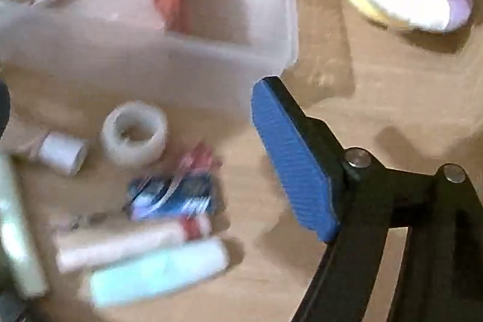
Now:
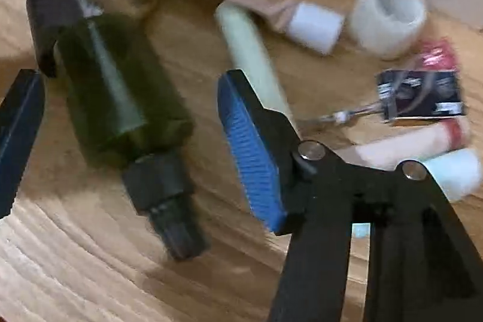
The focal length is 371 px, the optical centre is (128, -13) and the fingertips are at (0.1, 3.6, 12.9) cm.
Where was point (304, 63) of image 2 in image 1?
[62, 180]
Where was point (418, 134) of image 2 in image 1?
[147, 234]
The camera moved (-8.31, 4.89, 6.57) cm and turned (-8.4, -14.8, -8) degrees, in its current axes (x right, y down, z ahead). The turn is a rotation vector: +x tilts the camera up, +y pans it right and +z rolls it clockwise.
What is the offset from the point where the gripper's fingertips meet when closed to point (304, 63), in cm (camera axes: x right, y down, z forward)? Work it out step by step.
Same point in image 1: (62, 180)
Lens distortion: too large to triangulate
Depth by eye: about 16.2 cm
Right of the camera: about 8.5 cm
Down from the camera: about 3.6 cm
From the fingertips = (right, down, depth) - fingertips = (8.5, 3.6, 16.2) - (0.1, 3.6, 12.9) = (8.4, 0.0, 3.3) cm
Between the fingers? no
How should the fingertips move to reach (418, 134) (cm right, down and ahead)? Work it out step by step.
Same point in image 1: (147, 234)
Lens distortion: too large to triangulate
Depth by eye: about 11.3 cm
Right of the camera: about 12.4 cm
Down from the camera: about 6.3 cm
From the fingertips = (right, down, depth) - fingertips = (12.4, 6.3, 11.3) - (0.1, 3.6, 12.9) = (12.3, 2.7, -1.6) cm
Between the fingers? no
